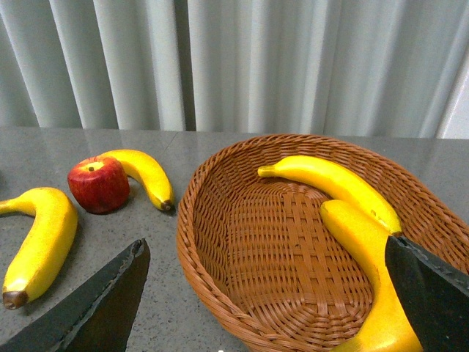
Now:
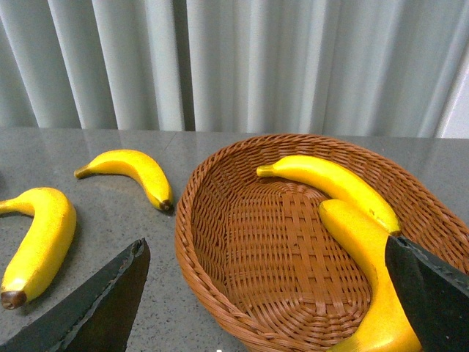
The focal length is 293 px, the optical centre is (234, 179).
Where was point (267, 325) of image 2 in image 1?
[269, 326]
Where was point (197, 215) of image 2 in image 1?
[199, 216]
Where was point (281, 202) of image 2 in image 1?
[282, 203]
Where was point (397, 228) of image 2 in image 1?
[399, 229]
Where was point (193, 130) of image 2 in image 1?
[194, 130]
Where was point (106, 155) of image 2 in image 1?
[107, 155]
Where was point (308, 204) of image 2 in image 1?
[309, 204]
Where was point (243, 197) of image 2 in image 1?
[244, 197]
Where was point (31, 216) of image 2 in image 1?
[33, 216]
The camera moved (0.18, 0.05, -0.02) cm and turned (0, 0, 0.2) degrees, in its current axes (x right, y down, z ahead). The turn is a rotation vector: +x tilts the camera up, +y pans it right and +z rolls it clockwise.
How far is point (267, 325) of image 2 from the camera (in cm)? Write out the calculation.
Same point in image 1: (269, 326)
Lens distortion: small
Without the rotation = (269, 326) rotated by (0, 0, -0.2) degrees = (270, 326)
Shift in x = 270 - 267 = 3 px, too small to triangulate
Depth by eye ≈ 23.1 cm
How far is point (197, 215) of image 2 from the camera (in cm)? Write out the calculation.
Same point in image 1: (199, 216)
Lens distortion: small
Without the rotation = (199, 216) rotated by (0, 0, -0.2) degrees = (199, 216)
Shift in x = 199 - 197 = 2 px, too small to triangulate
Depth by eye ≈ 29.0 cm
